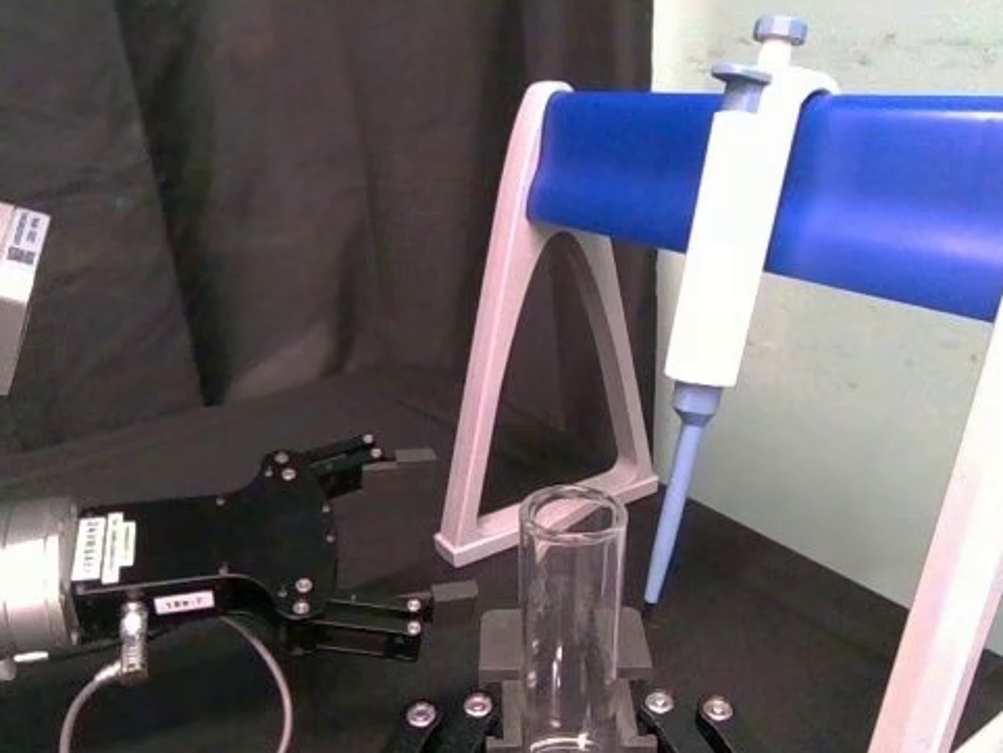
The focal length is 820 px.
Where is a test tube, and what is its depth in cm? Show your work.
Position in the image: (571, 550)
Edges: (523, 643), (617, 645)
Size in pixels = sqrt((617 - 523)^2 + (645 - 643)^2) = 94 px
Physical size: about 1.6 cm
Distance from the camera = focal length * physical size / size in pixels = 820 * 1.6 / 94 = 14.0 cm
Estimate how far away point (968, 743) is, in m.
0.349
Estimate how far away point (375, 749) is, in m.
0.372
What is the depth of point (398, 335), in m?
0.835
